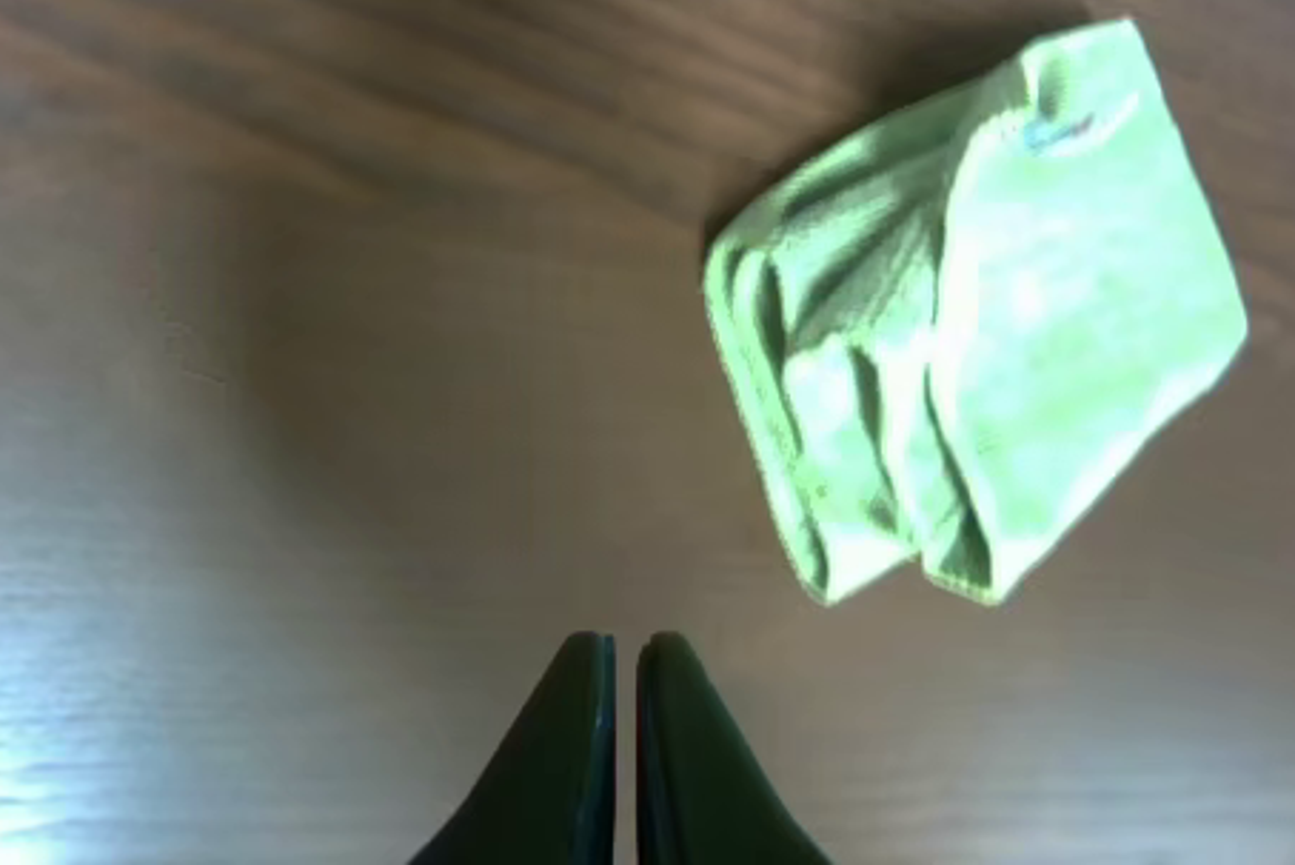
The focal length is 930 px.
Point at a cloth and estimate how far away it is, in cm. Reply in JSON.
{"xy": [976, 312], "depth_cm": 21.8}
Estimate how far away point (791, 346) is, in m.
0.217
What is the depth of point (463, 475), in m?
0.211
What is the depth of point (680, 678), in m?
0.080
